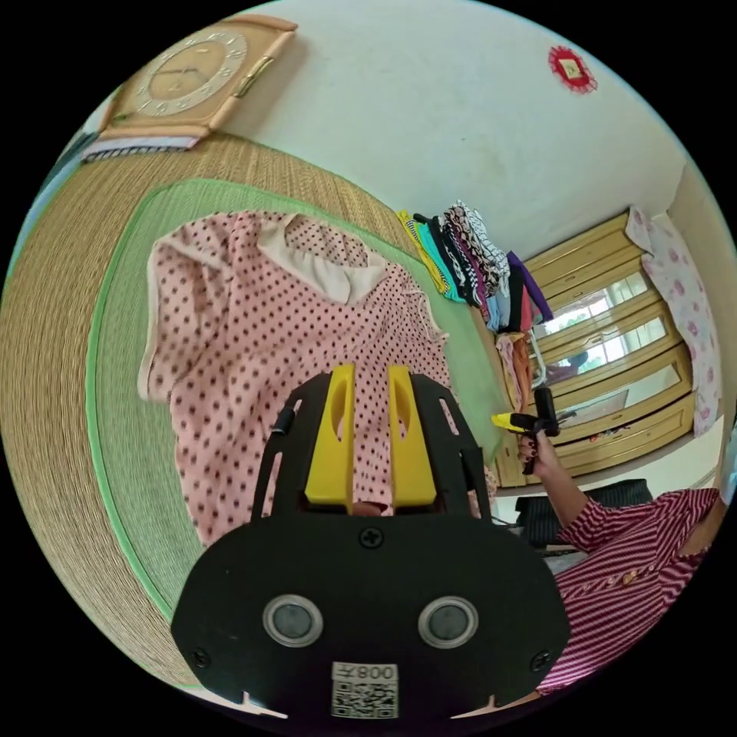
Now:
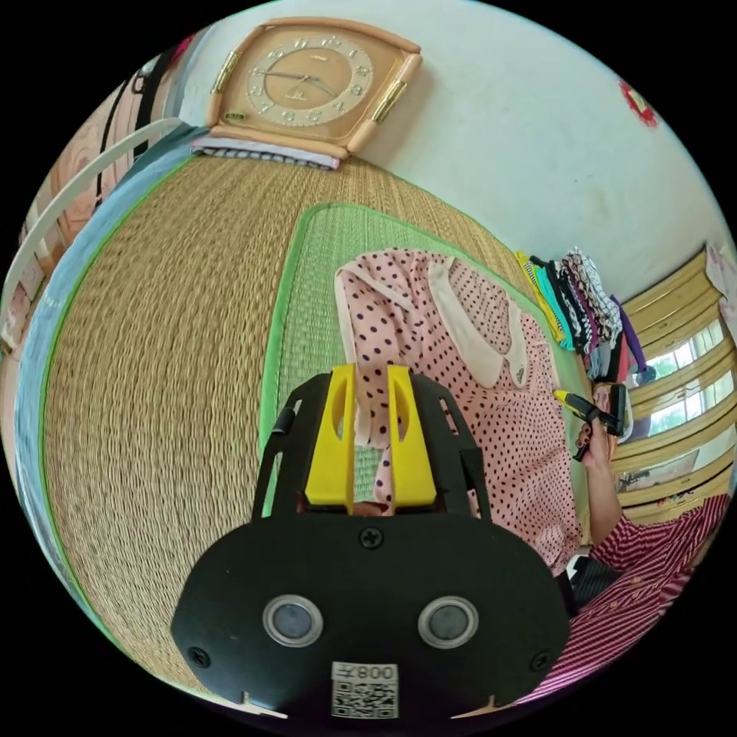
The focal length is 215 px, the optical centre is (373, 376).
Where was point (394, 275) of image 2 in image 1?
[208, 238]
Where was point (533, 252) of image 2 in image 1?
[416, 210]
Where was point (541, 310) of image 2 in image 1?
[423, 264]
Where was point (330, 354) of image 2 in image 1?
[137, 320]
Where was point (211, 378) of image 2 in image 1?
[59, 360]
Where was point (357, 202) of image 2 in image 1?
[202, 176]
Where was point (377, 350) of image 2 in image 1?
[176, 309]
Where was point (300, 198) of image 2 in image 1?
[147, 184]
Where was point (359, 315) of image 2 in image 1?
[163, 280]
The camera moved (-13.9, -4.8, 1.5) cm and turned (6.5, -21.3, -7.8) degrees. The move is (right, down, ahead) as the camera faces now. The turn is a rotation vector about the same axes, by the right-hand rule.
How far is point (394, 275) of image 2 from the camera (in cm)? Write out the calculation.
Same point in image 1: (208, 238)
Lens distortion: too large to triangulate
Depth by eye ≈ 28.4 cm
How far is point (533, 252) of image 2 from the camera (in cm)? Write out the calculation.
Same point in image 1: (416, 210)
Lens distortion: too large to triangulate
Depth by eye ≈ 72.3 cm
